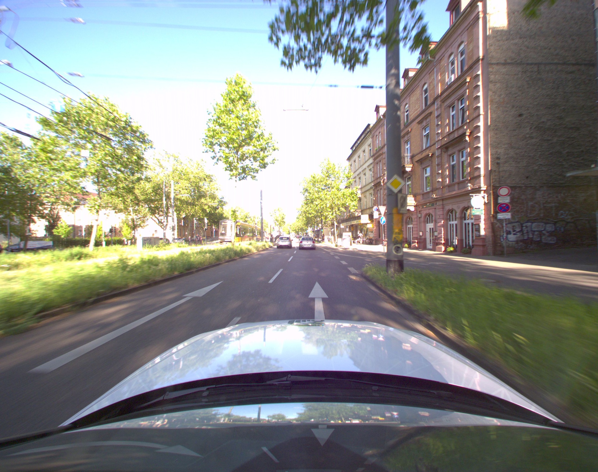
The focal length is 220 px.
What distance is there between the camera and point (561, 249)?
13.6 meters

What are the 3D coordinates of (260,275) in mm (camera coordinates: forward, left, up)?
(8415, 1606, -1534)

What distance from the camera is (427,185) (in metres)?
20.5

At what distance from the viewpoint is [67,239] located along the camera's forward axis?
121 feet

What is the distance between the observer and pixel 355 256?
16850 millimetres

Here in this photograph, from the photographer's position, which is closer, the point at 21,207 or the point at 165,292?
the point at 165,292

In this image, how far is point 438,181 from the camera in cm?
1806

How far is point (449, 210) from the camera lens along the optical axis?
56.7 feet

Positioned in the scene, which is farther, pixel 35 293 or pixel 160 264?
pixel 160 264

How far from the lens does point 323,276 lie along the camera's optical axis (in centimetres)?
816

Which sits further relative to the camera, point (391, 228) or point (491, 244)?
point (391, 228)

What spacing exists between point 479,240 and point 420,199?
742 centimetres

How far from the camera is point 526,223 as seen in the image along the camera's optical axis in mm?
13778

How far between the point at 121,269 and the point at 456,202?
19608mm

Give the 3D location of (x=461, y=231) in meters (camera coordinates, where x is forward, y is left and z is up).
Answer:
(16.11, -11.42, 0.23)

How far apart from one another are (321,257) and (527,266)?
1027 centimetres

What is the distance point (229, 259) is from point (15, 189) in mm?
22973

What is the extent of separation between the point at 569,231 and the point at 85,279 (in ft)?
76.7

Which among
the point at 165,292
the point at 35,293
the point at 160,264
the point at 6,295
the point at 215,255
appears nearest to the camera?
the point at 6,295

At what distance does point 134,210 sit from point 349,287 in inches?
1993

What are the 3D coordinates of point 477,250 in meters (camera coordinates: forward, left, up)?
(14.45, -11.25, -0.98)

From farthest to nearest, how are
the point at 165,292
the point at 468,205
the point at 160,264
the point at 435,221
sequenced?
the point at 435,221 → the point at 468,205 → the point at 160,264 → the point at 165,292

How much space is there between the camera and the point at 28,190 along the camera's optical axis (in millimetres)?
19582
